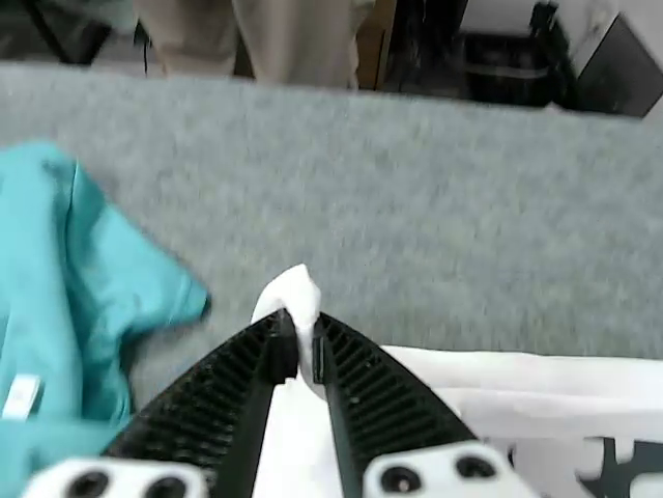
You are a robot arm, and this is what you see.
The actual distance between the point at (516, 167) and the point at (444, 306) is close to 115 mm.
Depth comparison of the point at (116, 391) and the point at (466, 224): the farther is the point at (466, 224).
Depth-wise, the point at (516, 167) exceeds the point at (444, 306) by 48 mm.
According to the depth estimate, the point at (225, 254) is 288 mm from the camera.
